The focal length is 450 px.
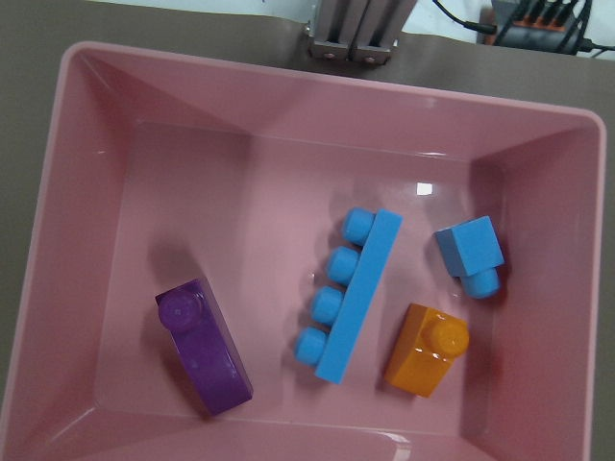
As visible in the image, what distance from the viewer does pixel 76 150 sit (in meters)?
0.269

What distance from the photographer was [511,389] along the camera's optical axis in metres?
0.330

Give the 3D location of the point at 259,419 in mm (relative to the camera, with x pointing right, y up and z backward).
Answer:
(-36, -141, -339)

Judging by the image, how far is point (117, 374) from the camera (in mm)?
332

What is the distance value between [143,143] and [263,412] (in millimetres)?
227

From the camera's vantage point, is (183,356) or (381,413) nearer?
(183,356)

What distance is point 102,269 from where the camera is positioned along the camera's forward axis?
1.062 feet

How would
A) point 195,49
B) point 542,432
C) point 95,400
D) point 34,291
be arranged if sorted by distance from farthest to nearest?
1. point 195,49
2. point 95,400
3. point 542,432
4. point 34,291

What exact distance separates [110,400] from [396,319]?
22.5cm

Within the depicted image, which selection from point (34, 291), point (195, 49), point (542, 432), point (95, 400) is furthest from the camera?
point (195, 49)

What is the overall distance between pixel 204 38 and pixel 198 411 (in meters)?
0.293

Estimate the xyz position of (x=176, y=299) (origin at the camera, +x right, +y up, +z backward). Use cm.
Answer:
(-8.4, -4.2, -28.6)

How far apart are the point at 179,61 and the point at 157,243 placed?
0.143m

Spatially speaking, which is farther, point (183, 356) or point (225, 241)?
point (225, 241)

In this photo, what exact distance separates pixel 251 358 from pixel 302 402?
0.052 meters

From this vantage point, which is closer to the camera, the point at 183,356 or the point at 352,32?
the point at 183,356

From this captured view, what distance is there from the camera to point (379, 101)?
28.0 centimetres

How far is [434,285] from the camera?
0.359 metres

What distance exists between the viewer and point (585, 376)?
26.1 centimetres

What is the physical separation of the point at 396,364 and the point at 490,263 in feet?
0.334

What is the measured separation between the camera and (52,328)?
263mm

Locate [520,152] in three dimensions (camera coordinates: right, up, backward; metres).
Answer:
(0.161, 0.062, -0.339)

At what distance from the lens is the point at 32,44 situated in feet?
1.153
